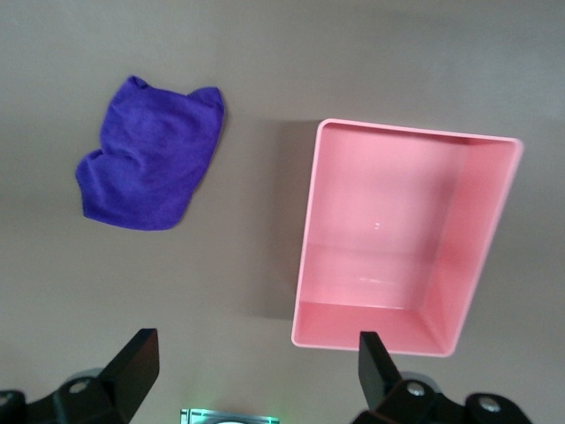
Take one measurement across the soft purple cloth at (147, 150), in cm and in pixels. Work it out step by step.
True size ≈ 15.4 cm
Opposite edges: (101, 126), (201, 178)
Size in pixels = √((201 − 101)² + (178 − 126)²) = 113 px
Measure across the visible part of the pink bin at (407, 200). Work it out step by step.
True size ≈ 33.1 cm
Opposite edges: (393, 352), (420, 129)
Size in pixels = √((420 − 393)² + (352 − 129)²) = 225 px
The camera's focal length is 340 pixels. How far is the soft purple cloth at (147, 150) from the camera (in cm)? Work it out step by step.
Distance from the camera = focal length × true size / size in pixels = 340 × 15.4 / 113 = 46.3 cm
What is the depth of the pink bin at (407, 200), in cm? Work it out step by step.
Distance from the camera = focal length × true size / size in pixels = 340 × 33.1 / 225 = 50.0 cm
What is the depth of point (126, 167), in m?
0.49
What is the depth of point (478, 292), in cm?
58.6
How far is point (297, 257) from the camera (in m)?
0.56
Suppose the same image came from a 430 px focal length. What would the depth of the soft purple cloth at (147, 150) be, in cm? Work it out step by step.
Distance from the camera = focal length × true size / size in pixels = 430 × 15.4 / 113 = 58.6 cm
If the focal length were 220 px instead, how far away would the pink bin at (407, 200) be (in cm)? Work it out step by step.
Distance from the camera = focal length × true size / size in pixels = 220 × 33.1 / 225 = 32.4 cm
